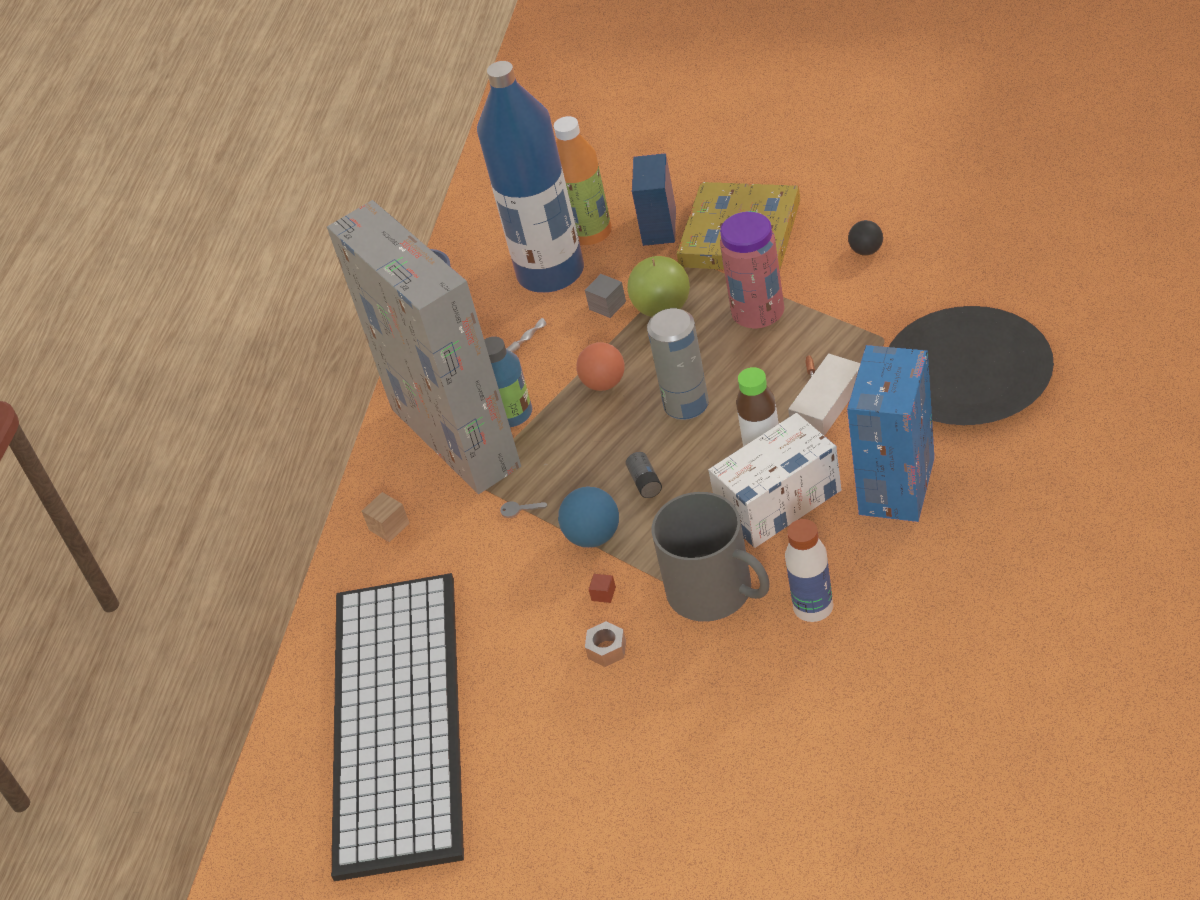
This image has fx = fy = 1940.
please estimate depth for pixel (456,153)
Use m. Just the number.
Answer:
3.84
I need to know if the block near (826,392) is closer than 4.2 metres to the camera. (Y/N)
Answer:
Y
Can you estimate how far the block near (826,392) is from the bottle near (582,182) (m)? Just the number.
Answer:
0.44
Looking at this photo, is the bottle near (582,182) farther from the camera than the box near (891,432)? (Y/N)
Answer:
Y
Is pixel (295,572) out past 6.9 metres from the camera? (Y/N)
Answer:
N
